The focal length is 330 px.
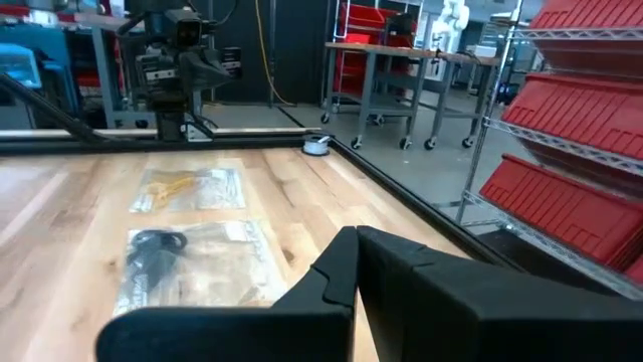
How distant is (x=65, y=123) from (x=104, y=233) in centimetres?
34.2

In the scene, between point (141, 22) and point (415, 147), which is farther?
point (415, 147)

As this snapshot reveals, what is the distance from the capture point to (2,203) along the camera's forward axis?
0.44 meters

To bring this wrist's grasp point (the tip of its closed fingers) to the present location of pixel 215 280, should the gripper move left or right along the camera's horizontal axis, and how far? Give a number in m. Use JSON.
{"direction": "left", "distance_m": 0.122}

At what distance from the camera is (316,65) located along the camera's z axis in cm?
451.2

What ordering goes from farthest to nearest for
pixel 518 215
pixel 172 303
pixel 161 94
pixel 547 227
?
pixel 518 215
pixel 547 227
pixel 161 94
pixel 172 303

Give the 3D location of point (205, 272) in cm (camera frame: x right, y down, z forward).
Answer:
(-12.5, 9.4, 34.6)

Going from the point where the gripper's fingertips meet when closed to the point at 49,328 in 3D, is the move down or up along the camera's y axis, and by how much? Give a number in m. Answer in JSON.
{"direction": "down", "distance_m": 0.101}

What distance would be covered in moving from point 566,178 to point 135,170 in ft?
4.36

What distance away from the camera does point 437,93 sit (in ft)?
11.31

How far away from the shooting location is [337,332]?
3.4 cm

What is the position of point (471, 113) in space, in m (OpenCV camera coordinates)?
(1.677, -0.791, 3.656)

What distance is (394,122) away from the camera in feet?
14.76

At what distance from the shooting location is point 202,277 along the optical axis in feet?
1.11

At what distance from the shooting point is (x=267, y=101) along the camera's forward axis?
4.55m

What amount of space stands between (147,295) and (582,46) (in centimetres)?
134.0

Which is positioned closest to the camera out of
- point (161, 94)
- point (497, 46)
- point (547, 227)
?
point (161, 94)

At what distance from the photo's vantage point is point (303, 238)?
16.59 inches

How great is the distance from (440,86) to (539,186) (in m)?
2.40

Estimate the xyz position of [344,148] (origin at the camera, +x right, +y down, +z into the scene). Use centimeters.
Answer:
(4.9, -8.1, 75.4)

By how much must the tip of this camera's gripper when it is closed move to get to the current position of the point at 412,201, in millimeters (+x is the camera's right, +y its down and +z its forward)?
(134, 11, 419)

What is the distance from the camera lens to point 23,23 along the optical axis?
75.92 inches

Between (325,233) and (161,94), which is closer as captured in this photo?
(325,233)

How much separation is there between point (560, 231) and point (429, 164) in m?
1.98

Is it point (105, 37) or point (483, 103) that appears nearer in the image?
point (105, 37)

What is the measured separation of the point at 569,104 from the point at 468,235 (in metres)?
0.99

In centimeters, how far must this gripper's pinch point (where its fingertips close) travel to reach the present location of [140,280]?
30.1
